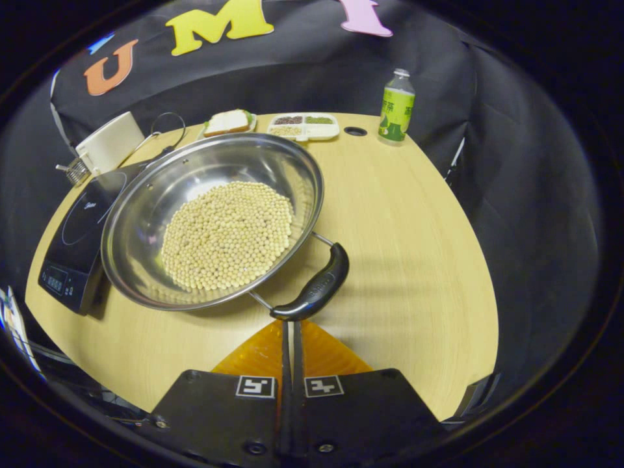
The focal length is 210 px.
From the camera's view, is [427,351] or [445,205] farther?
[445,205]

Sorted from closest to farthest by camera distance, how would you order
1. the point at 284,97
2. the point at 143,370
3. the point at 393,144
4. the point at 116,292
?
the point at 143,370 < the point at 116,292 < the point at 393,144 < the point at 284,97

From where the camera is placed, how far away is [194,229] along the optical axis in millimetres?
240

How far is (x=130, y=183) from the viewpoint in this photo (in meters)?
0.212

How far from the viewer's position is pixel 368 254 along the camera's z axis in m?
0.231

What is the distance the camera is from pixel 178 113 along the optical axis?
51.8 centimetres

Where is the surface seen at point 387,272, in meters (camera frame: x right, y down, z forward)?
(0.083, 0.047, 0.216)

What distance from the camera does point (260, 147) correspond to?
27.7 centimetres

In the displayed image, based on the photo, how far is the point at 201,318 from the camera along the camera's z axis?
179mm

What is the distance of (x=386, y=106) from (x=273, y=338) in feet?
1.472

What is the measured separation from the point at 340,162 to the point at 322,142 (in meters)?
0.091

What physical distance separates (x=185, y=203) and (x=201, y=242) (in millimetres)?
95

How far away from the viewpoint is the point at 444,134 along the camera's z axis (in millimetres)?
618

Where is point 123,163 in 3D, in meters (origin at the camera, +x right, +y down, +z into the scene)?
(-0.544, -0.248, 0.392)

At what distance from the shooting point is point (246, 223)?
0.808ft

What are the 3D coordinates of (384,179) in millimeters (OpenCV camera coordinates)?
(121, -102, 320)

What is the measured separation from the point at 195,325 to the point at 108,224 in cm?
18.3

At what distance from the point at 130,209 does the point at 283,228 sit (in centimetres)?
22.1

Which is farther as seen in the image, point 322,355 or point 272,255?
point 272,255

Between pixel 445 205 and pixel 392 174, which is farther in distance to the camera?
pixel 392 174

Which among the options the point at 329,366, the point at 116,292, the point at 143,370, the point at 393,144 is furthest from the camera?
the point at 393,144

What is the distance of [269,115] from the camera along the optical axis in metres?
0.504

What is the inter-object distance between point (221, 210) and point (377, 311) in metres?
0.234
